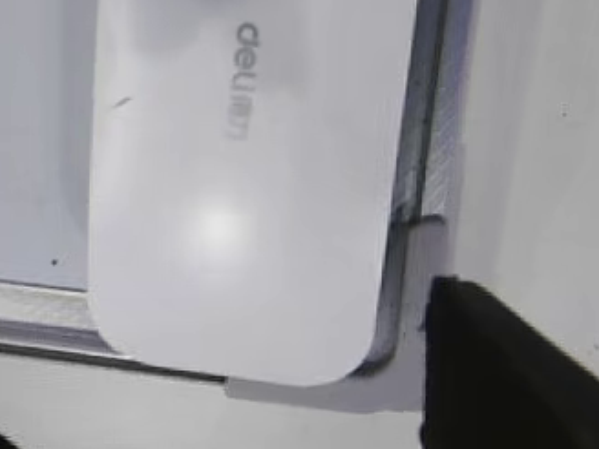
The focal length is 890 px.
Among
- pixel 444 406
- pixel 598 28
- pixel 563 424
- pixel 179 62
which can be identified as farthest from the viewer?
pixel 598 28

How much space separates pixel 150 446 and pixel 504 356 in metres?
0.17

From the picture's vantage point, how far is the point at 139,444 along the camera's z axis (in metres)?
0.25

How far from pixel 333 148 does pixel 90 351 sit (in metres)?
0.09

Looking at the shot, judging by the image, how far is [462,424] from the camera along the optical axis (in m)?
0.11

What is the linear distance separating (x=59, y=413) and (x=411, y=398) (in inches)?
3.85

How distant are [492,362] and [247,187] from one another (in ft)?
0.32

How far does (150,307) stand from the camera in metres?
0.20

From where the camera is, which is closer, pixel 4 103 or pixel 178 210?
pixel 178 210

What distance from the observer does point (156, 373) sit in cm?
24.6

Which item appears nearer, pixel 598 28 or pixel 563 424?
pixel 563 424

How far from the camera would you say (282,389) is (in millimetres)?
239

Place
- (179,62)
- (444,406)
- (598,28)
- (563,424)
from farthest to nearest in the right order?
(598,28) → (179,62) → (444,406) → (563,424)

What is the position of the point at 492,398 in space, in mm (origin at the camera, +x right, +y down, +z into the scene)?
(20, 18, 100)

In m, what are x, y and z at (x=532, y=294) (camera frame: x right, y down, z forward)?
(0.057, 0.017, 0.232)

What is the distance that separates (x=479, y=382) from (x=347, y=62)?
0.09 meters

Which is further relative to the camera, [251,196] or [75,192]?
[75,192]

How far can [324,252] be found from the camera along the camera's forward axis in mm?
191

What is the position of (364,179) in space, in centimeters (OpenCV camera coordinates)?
(1.3, -0.9, 18.6)

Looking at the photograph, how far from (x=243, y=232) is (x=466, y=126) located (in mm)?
65

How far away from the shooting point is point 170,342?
20.0 cm

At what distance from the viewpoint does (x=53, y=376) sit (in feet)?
0.81

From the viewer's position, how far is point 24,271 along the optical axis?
0.775 feet
